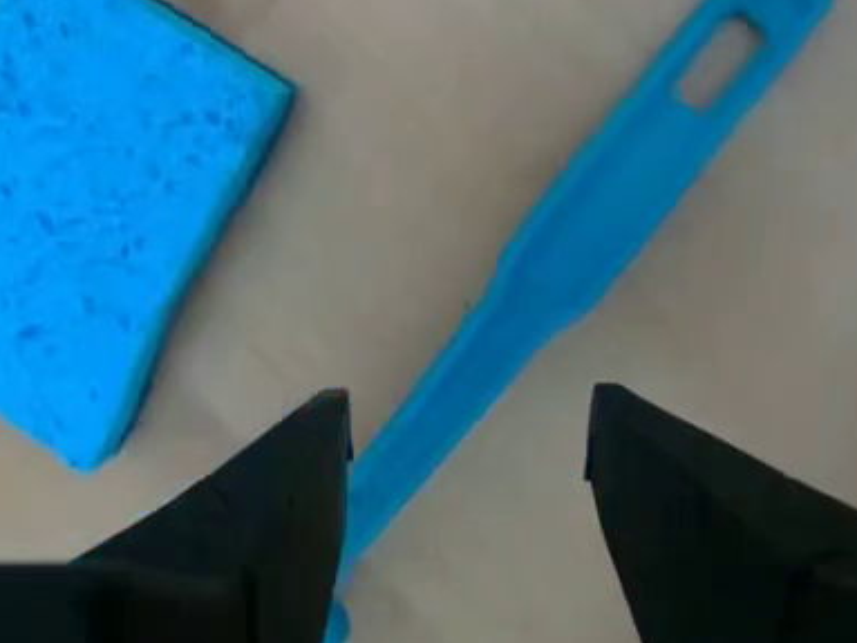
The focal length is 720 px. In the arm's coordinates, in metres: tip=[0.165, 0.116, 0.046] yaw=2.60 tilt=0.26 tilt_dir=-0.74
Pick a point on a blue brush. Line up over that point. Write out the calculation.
Blue brush: pixel (636, 166)
Going straight down, the gripper lands at: (492, 330)
Error right in the picture ~ 0.024 m
Error up in the picture ~ 0.032 m
Picture right, in the arm's axes = (cos(yaw), sin(yaw)) = (cos(2.60), sin(2.60)) = (-0.857, 0.516)
Picture up, in the arm's axes = (-sin(yaw), cos(yaw)) = (-0.516, -0.857)
Move = error right * picture right + error up * picture up = 0.024 * (-0.857, 0.516) + 0.032 * (-0.516, -0.857) = (-0.037, -0.015) m
Goal = tip + move = (0.165, 0.116) + (-0.037, -0.015) = (0.128, 0.101) m
Length of the move = sqrt((-0.037)**2 + (-0.015)**2) = 0.040 m
Lined up before the move (within 0.02 m)? 0.040 >= 0.02, so no
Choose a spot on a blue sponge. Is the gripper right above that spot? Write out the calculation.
Blue sponge: pixel (124, 117)
Going straight down, the gripper lands at: (492, 330)
Error right in the picture ~ -0.079 m
Error up in the picture ~ 0.039 m
Picture right, in the arm's axes = (cos(yaw), sin(yaw)) = (cos(2.60), sin(2.60)) = (-0.857, 0.516)
Picture up, in the arm's axes = (-sin(yaw), cos(yaw)) = (-0.516, -0.857)
Move = error right * picture right + error up * picture up = -0.079 * (-0.857, 0.516) + 0.039 * (-0.516, -0.857) = (0.048, -0.074) m
Goal = tip + move = (0.165, 0.116) + (0.048, -0.074) = (0.213, 0.042) m
Length of the move = sqrt(0.048**2 + (-0.074)**2) = 0.088 m
Lined up (within 0.02 m)? 0.088 >= 0.02, so no
